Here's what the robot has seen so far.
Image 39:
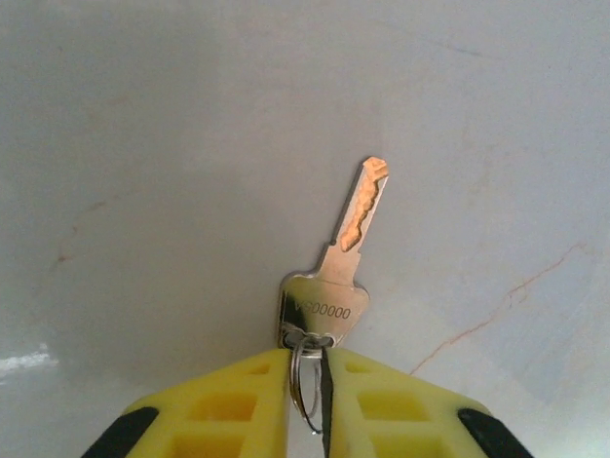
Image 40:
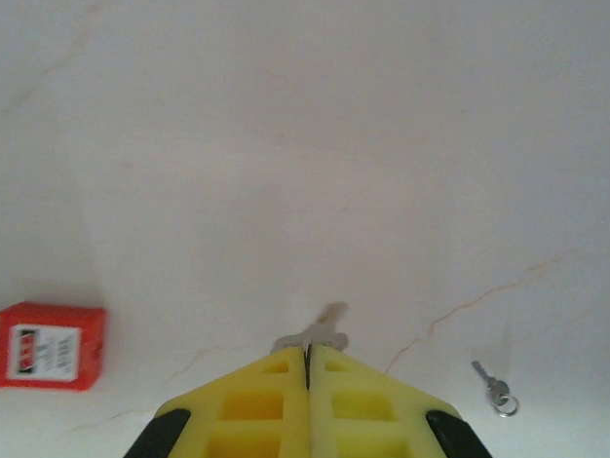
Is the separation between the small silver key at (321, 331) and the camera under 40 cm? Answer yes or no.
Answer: Yes.
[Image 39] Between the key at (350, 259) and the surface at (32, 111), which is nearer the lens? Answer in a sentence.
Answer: The surface at (32, 111) sits closer.
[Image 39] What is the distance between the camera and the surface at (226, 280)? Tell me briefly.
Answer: About 8.7 cm.
